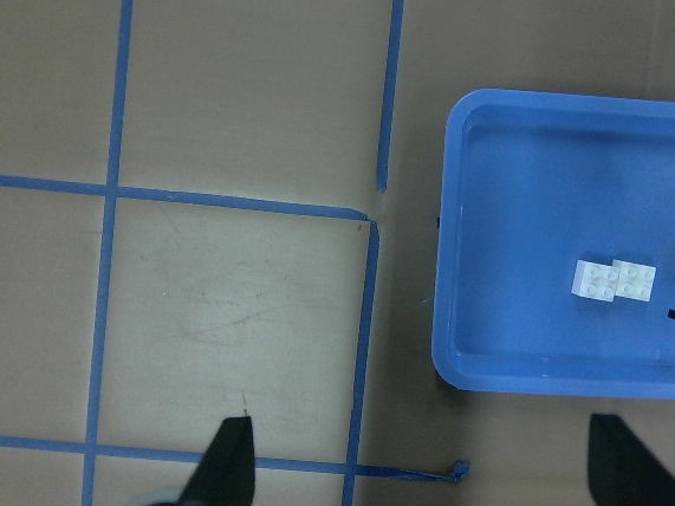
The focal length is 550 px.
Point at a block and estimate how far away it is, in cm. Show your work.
Location: (595, 281)
Opposite edges: (574, 276), (616, 286)
Span in pixels = sqrt((616 - 574)^2 + (286 - 276)^2) = 43 px
True span ≈ 3.8 cm
Distance = focal length * true span / span in pixels = 550 * 3.8 / 43 = 48.6 cm
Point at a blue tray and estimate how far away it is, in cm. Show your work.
Location: (560, 180)
Opposite edges: (593, 394), (607, 98)
Span in pixels = sqrt((607 - 593)^2 + (394 - 98)^2) = 296 px
True span ≈ 26.6 cm
Distance = focal length * true span / span in pixels = 550 * 26.6 / 296 = 49.4 cm
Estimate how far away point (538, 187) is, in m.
0.51
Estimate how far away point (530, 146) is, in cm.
50.8
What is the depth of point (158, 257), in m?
0.50
